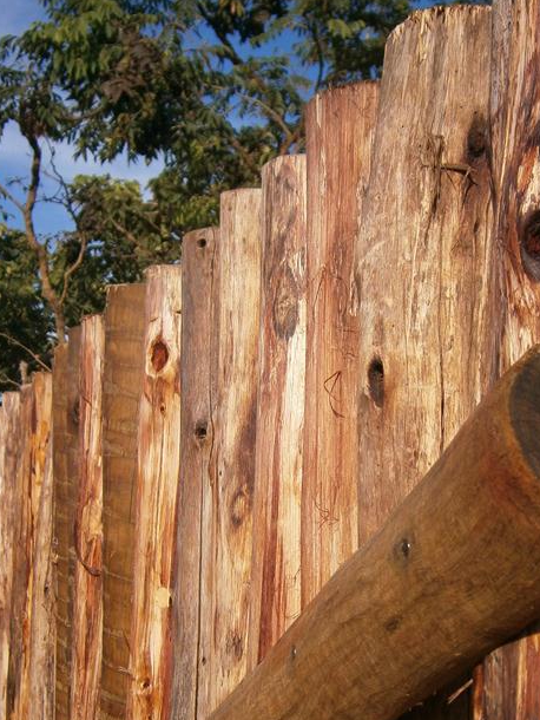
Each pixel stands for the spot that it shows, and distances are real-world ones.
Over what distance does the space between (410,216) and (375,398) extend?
27cm

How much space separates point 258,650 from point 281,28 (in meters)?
10.8

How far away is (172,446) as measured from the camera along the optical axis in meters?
2.39

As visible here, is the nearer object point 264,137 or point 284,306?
point 284,306

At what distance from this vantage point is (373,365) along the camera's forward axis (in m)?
1.62

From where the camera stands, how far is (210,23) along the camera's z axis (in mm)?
12521

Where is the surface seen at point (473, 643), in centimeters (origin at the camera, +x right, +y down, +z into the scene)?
(24, 33, 124)

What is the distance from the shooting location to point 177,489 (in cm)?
233

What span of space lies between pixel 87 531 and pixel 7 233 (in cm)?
904

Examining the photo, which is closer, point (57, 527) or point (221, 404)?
point (221, 404)

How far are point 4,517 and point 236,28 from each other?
31.7 ft

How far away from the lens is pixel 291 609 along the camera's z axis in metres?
1.84

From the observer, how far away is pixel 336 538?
173 cm

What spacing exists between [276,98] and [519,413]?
10943mm

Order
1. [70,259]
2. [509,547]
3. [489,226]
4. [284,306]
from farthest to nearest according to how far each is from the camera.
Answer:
[70,259] → [284,306] → [489,226] → [509,547]

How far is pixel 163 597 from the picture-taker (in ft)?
7.72

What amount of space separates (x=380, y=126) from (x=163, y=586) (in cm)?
116

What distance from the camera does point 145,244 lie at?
11.3m

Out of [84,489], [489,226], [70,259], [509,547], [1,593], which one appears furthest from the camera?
[70,259]

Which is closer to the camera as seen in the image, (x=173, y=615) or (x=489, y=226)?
(x=489, y=226)

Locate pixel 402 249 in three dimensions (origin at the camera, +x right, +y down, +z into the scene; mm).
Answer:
(195, -161, 1593)

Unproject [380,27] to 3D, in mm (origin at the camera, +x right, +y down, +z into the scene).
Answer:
(1208, -3596, 12038)

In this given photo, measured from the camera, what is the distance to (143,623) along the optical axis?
2.39 m
